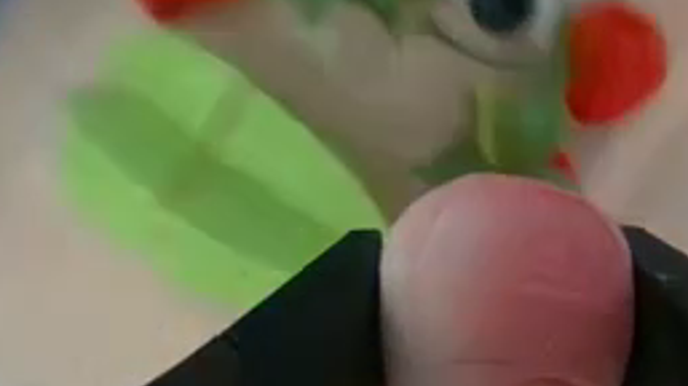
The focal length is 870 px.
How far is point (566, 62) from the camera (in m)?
0.194
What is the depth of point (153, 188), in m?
0.146
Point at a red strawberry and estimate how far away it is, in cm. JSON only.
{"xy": [614, 33], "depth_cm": 18.4}
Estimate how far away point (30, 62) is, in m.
0.231
